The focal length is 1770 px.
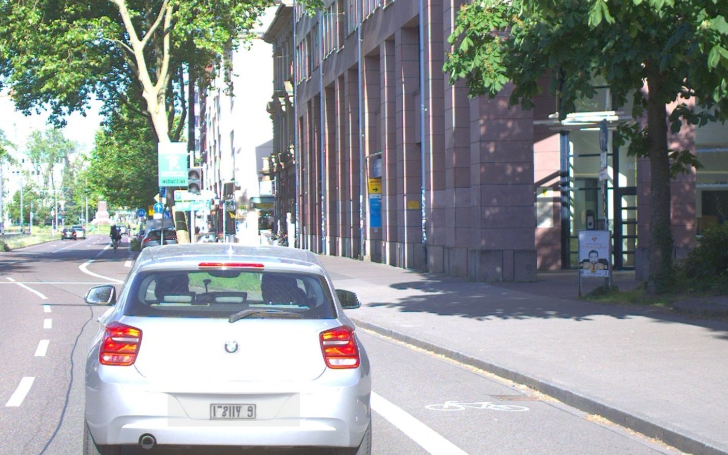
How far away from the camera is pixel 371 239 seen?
6896 centimetres

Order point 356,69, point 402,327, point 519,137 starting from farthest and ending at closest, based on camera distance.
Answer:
point 356,69
point 519,137
point 402,327

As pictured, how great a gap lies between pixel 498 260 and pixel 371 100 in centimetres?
2863

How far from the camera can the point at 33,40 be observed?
62.7 metres

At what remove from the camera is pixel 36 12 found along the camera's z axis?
204 ft

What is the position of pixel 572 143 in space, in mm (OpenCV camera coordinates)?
(5657, -2255, 48244)

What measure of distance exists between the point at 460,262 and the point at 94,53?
29593 millimetres

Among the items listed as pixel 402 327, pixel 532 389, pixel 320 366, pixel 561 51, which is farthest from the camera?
pixel 561 51

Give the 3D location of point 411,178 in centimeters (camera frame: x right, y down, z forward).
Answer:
(155, -160, 5785)

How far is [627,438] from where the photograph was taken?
13318 mm

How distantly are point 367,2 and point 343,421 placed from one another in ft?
197

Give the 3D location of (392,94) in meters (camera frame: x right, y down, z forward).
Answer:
(1.00, -4.71, 63.41)

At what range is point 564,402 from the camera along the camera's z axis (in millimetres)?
16089

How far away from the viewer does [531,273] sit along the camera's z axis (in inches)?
1616

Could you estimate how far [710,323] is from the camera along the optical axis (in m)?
24.0

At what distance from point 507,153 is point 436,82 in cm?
1350

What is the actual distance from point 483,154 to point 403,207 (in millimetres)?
13287

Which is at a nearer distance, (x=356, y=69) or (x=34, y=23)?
(x=34, y=23)

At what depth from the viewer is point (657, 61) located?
27047 mm

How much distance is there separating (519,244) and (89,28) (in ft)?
88.7

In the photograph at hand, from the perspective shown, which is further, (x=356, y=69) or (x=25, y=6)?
(x=356, y=69)

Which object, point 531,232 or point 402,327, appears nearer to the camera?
point 402,327

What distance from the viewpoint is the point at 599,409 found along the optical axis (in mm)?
15094
